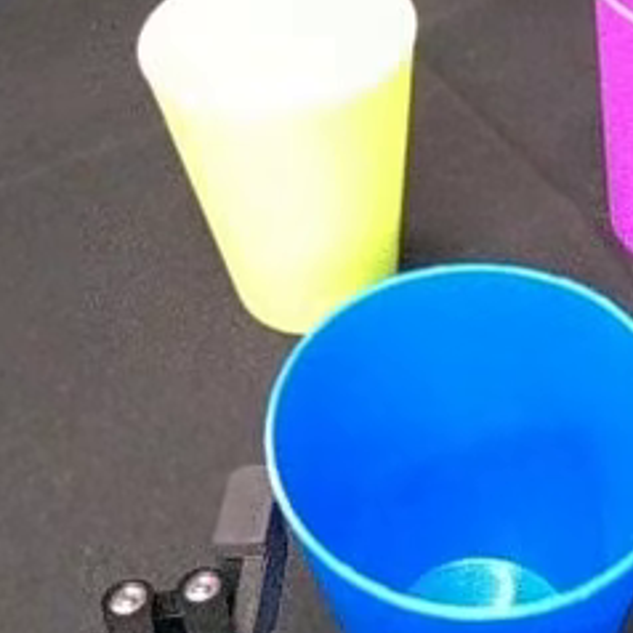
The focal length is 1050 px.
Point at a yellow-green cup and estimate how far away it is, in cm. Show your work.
Pixel: (275, 62)
Opposite edges: (192, 181), (409, 88)
Span in the image = sqrt((409 - 192)^2 + (181 - 88)^2) = 236 px
Physical span: about 5.4 cm
Depth = focal length * physical span / span in the image = 1050 * 5.4 / 236 = 24.0 cm
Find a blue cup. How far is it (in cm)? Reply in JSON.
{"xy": [482, 434], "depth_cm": 20.2}
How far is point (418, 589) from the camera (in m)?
0.219
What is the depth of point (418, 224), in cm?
30.9
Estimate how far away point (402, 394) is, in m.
0.191
